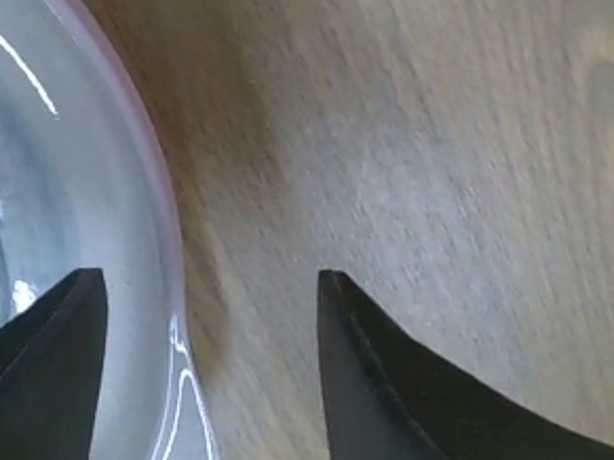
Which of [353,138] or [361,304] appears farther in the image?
[353,138]

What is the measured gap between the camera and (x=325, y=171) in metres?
0.175

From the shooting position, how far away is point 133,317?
0.162m

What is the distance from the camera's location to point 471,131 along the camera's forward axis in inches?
6.93

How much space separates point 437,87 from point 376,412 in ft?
0.319

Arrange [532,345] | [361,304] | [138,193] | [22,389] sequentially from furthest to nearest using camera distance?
[532,345] → [138,193] → [361,304] → [22,389]

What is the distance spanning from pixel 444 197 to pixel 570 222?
0.030 meters

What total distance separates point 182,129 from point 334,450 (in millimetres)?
71

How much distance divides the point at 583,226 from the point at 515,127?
29 mm

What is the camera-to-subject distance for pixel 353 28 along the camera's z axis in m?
0.164

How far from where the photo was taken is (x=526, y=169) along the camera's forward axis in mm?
181

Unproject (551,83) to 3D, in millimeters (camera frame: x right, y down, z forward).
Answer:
(51, -31, 174)

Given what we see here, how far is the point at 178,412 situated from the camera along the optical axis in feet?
0.537

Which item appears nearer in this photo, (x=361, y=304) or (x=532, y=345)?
(x=361, y=304)

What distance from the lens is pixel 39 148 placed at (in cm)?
15.3

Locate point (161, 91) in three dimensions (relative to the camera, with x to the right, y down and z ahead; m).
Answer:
(-0.029, -0.028, 0.164)

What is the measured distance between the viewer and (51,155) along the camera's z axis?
0.504ft

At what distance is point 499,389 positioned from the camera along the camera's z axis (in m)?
0.202

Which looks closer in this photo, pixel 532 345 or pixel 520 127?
pixel 520 127

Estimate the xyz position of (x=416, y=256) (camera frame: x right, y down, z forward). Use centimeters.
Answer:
(2.4, 0.6, 18.6)

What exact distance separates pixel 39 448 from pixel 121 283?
0.060 metres

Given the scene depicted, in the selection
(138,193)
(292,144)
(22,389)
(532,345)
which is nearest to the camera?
(22,389)

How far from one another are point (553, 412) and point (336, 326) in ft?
0.334
